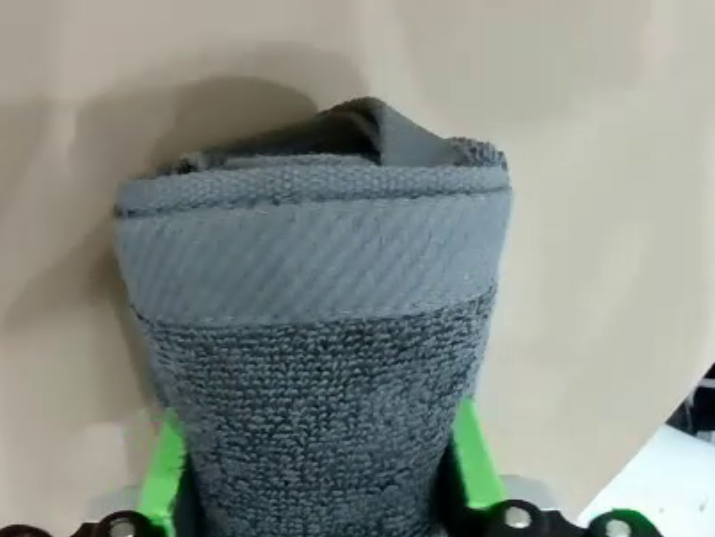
Which has the lower depth value, the grey towel located at [322, 431] or the surface at [555, 454]?
Answer:
the grey towel located at [322, 431]
How far apart, point to point, are the grey towel located at [322, 431] and the surface at [116, 317]? (in cm)
Answer:
7.2 cm
Find the distance between the surface at [116, 317] and the camera. (in cm)
Answer:
15.5 cm
How far away does the surface at [47, 95] sit from the point where this was shot? (in cm)
Answer:
13.5 cm
distance camera the surface at [196, 383]
(in cm)
Answer:
11.1 cm
How far from the camera would you say the surface at [450, 427] is? (in cm)
Answer:
12.5 cm
